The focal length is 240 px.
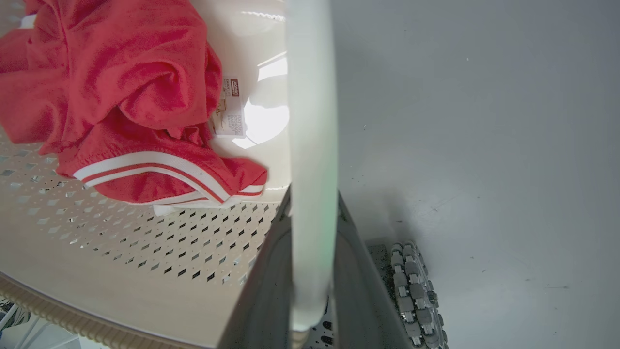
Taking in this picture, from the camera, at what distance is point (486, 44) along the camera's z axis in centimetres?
36.7

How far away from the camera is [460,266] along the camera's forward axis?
502 millimetres

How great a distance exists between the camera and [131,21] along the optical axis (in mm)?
184

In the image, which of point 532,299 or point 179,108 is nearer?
point 179,108

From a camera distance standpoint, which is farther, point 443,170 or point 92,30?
point 443,170

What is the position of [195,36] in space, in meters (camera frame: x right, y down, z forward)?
(-0.096, -0.117, 0.203)

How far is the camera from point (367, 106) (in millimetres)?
442

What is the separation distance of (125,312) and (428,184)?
47.6 cm

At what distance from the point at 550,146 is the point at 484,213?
157mm

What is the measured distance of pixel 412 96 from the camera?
0.419 metres

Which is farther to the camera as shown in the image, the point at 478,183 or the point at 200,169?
the point at 478,183

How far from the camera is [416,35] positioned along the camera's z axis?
38.6cm

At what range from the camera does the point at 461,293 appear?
52.2 cm

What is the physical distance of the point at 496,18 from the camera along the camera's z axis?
0.352 meters

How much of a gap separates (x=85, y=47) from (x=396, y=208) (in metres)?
0.504

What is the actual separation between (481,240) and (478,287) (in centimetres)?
11.9

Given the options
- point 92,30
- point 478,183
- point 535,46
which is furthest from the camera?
point 478,183

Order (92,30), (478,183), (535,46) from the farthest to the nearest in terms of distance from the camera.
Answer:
(478,183)
(535,46)
(92,30)

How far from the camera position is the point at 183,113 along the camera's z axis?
0.680 feet

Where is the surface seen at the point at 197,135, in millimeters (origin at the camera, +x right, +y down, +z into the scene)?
(-112, -37, 243)

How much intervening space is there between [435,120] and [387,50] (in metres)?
0.148

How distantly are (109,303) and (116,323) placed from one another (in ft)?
0.068

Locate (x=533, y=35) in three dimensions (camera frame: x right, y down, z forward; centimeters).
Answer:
(34.4, -21.0, 34.7)
